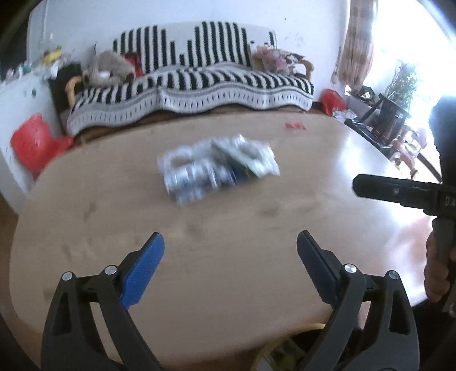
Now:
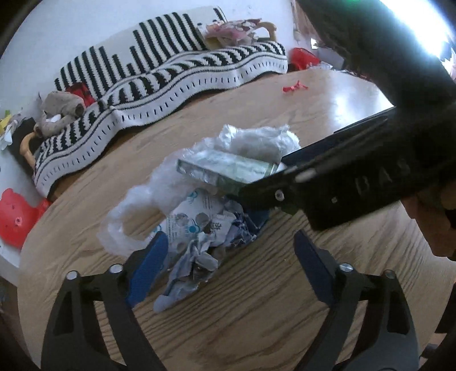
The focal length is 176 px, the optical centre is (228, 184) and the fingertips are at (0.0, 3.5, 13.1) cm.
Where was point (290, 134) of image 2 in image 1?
[269, 150]
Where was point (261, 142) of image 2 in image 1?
[253, 149]
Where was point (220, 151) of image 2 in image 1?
[231, 146]
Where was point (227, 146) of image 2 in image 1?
[236, 145]
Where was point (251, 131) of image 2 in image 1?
[250, 142]
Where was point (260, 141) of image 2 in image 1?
[253, 149]
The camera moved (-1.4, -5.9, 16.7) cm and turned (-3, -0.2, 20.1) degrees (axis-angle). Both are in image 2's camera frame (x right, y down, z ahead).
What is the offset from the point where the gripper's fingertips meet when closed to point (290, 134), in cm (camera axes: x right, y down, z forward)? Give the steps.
In image 1: (269, 150)
Lens distortion: small
Without the rotation = (269, 150) rotated by (3, 0.2, -20.1) degrees = (254, 128)
Disparity in x = 254 - 290 = -36 px
Pixels from centre = 254 - 228 = 26 px
Depth = (focal length × move right - pixels from centre × move ahead) / disparity = (176 × (-1.4) - 26 × 16.7) / (-36) = (-246.4 - 434.2) / (-36) = -680.6 / (-36) = 18.9 cm
Right of the camera ≈ 7.2 cm
Down from the camera ≈ -5.8 cm
Offset = (right, down, depth) - fingertips = (7.2, -5.8, 18.9) - (0.0, 3.5, 13.1) = (7.2, -9.3, 5.8) cm
Between the fingers? no
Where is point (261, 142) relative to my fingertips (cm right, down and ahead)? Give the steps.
In image 1: (253, 149)
Lens distortion: too large to triangulate
Estimated depth ≈ 17.9 cm
Right of the camera ≈ 3.5 cm
Down from the camera ≈ -4.5 cm
Offset = (right, down, depth) - fingertips = (3.5, -4.5, 17.9) - (0.0, 3.5, 13.1) = (3.5, -8.0, 4.8) cm
Between the fingers? no
